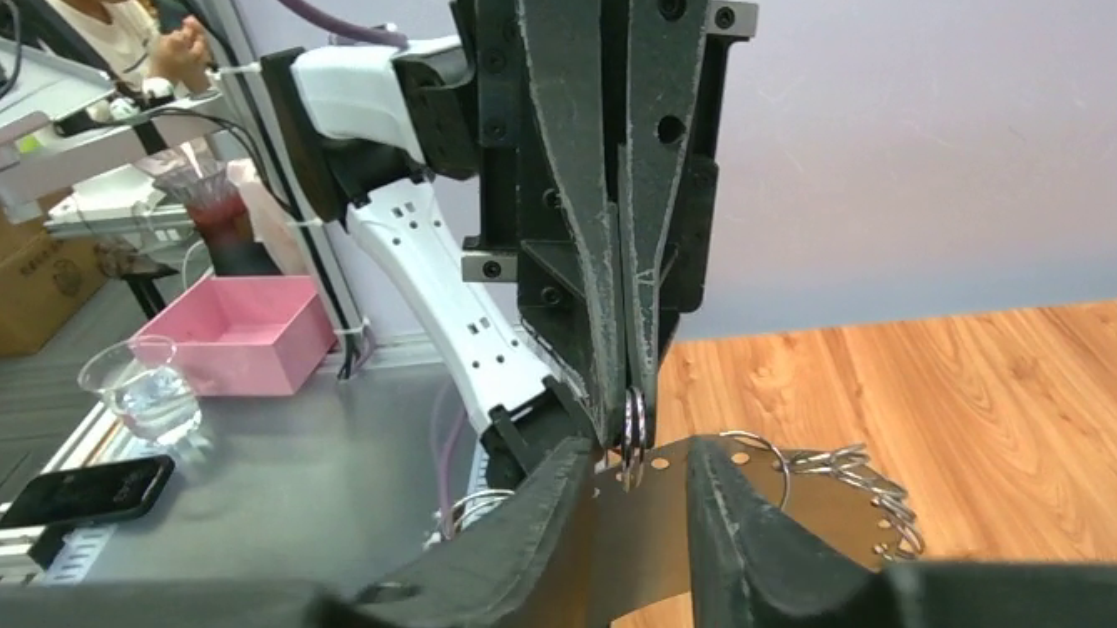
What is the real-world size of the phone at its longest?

15.1 centimeters.

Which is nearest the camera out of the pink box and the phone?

The phone.

